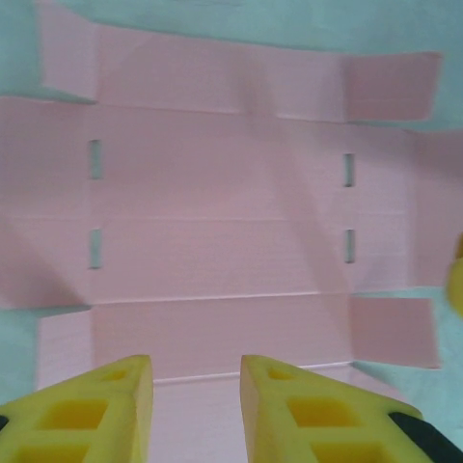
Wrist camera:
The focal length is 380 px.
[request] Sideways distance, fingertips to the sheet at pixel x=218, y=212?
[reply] right 0.013 m
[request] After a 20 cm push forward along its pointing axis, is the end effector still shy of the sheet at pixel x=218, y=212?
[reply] no
